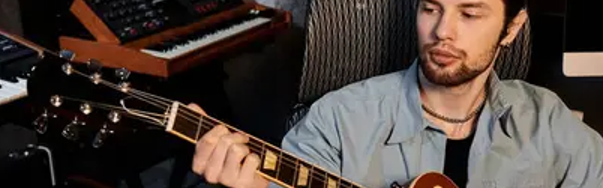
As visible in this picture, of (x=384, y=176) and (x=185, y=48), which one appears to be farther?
(x=185, y=48)

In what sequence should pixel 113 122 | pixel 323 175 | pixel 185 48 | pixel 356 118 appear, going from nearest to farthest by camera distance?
pixel 113 122, pixel 323 175, pixel 356 118, pixel 185 48

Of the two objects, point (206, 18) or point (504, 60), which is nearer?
point (504, 60)

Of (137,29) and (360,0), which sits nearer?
(360,0)

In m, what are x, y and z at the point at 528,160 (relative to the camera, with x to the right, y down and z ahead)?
(0.43, 0.12, 1.70)

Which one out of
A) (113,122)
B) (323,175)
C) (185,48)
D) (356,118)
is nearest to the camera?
(113,122)

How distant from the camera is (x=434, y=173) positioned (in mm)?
1510

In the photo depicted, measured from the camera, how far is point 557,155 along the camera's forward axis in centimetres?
171

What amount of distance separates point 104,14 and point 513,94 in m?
1.23

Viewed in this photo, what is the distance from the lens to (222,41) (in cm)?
263

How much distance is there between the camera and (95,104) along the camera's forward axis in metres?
1.19

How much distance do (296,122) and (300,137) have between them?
0.23m

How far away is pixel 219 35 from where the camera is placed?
267 cm

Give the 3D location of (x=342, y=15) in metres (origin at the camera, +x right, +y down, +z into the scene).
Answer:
(0.09, -0.16, 1.88)

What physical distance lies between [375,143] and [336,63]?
290 mm

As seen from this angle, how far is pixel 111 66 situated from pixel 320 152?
42.1 inches

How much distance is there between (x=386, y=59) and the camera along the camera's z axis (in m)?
1.91

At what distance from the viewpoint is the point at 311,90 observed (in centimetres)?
189

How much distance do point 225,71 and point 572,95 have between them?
152 cm

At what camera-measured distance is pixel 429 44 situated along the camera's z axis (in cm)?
157

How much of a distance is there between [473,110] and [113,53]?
114cm

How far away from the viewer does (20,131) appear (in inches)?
109

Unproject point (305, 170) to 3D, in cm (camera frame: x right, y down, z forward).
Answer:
(1, 11, 137)
